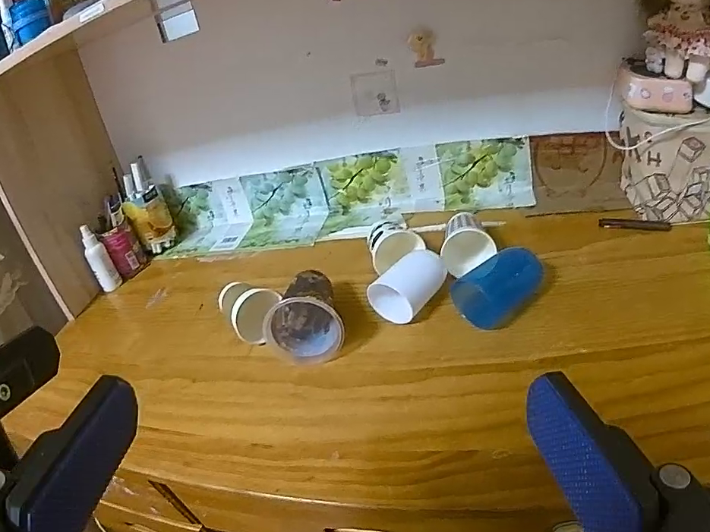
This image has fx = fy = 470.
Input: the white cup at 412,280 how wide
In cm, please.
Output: 5.9 cm
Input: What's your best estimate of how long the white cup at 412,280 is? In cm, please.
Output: 10.2 cm
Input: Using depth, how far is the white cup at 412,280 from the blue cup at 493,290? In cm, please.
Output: 9.9 cm
